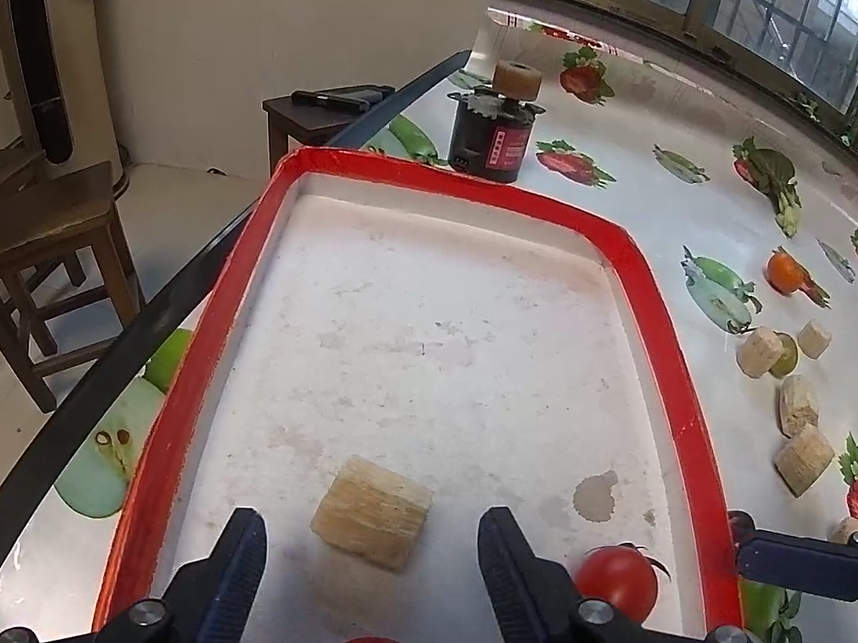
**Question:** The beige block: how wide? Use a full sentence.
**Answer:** Side to side, the width of the beige block is about 3.0 centimeters.

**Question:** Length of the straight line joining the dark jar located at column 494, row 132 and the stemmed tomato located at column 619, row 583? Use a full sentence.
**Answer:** The vector from the dark jar to the stemmed tomato has a length of 29.4 centimeters.

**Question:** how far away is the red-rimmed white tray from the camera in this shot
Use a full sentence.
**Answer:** From the look of it, the red-rimmed white tray is 22.0 centimeters from the camera.

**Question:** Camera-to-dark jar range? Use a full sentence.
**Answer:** The dark jar lies at roughly 29.5 centimeters from the camera.

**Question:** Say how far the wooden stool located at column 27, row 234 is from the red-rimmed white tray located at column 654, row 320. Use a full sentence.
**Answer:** From the wooden stool to the red-rimmed white tray it is 99.0 centimeters.

